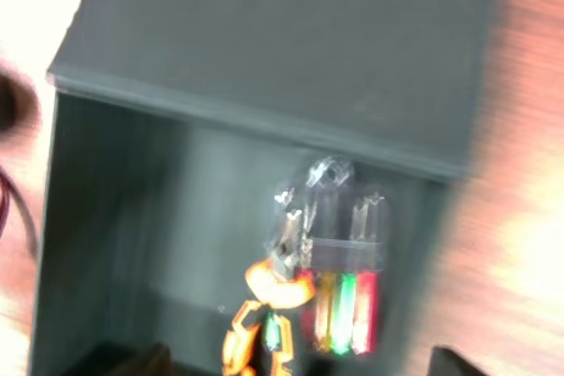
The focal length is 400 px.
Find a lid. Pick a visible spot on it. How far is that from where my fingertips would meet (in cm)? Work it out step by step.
Where the fingertips would meet: at (300, 363), depth ≈ 9.5 cm
Lid: at (342, 75), depth ≈ 18.7 cm
Forward = object depth - fingertip depth = 18.7 - 9.5 = 9.2 cm
Right of the fingertips ≈ 2.0 cm
Down from the fingertips ≈ -10.3 cm
Distance = sqrt(forward^2 + right^2 + down^2) = sqrt(9.2^2 + 2.0^2 + (-10.3)^2) = 14.0 cm
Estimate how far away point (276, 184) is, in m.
0.262
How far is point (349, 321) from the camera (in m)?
0.261
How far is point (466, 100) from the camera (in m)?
0.185
